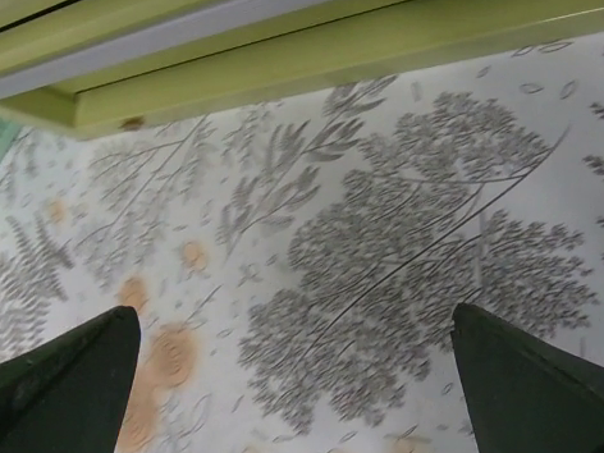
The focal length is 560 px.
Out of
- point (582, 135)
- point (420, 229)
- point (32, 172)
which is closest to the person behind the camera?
point (582, 135)

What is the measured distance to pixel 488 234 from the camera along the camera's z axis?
0.199 m

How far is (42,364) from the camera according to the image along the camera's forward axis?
99 millimetres

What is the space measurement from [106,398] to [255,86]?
152 millimetres

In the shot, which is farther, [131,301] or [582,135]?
[131,301]

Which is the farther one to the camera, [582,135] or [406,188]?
[406,188]

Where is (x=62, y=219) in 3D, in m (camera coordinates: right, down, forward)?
(-0.138, -0.004, 0.316)

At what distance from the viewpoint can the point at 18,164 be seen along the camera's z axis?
341 millimetres

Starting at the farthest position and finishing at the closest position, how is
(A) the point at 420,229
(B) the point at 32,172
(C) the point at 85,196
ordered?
(B) the point at 32,172 → (C) the point at 85,196 → (A) the point at 420,229

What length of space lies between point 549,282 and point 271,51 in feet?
0.462

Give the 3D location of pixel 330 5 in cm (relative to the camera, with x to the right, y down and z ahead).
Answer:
(1.0, -8.1, 20.6)

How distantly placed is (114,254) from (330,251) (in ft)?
0.419

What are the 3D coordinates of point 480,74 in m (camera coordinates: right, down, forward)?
(0.066, -0.056, 0.207)

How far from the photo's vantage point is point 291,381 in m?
0.231

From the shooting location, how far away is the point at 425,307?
0.679 feet

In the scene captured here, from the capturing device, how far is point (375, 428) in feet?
0.692

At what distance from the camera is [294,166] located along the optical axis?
0.796ft

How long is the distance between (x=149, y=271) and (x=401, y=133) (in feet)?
0.468

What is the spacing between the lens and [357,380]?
21.7 centimetres

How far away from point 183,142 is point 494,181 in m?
0.151

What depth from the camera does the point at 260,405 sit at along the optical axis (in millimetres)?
237

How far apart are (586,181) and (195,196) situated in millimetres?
169

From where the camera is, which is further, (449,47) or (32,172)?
(32,172)
